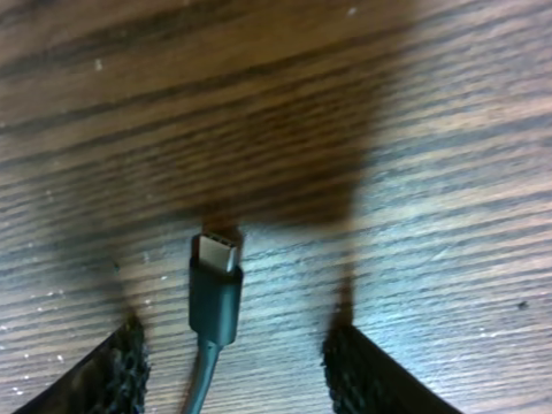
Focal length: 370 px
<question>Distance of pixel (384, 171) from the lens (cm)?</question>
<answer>7.4 cm.</answer>
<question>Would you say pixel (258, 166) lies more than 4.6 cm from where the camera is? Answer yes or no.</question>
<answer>Yes.</answer>
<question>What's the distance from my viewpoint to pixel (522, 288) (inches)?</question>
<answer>3.7 in.</answer>
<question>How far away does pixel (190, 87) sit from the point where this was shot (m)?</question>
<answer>0.063 m.</answer>
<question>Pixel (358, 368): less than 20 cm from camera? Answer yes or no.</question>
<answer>Yes.</answer>
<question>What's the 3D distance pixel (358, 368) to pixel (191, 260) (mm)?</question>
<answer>42 mm.</answer>
